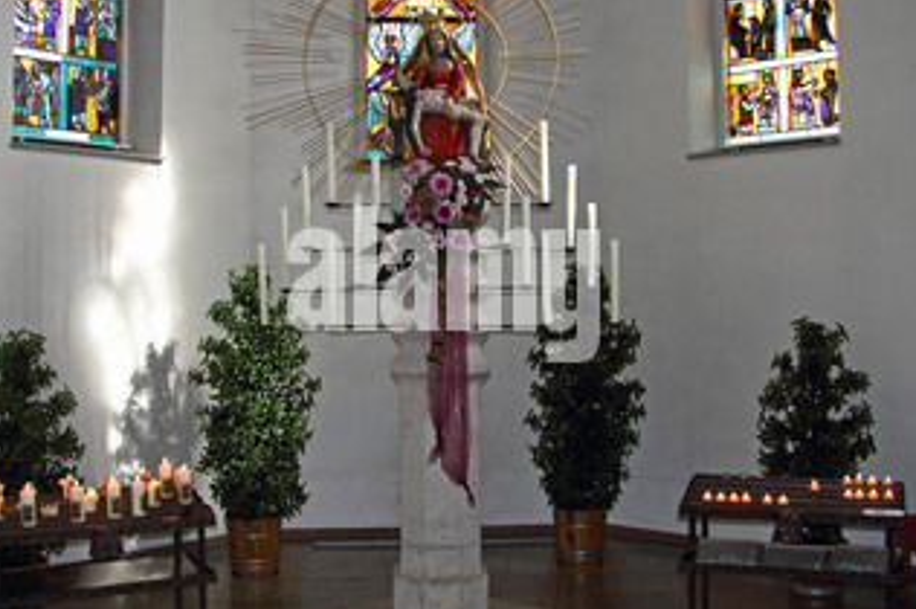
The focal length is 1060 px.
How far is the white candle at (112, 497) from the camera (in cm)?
522.7
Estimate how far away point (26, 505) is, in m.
5.074
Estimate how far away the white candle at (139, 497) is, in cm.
530.5
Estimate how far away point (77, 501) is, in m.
5.090
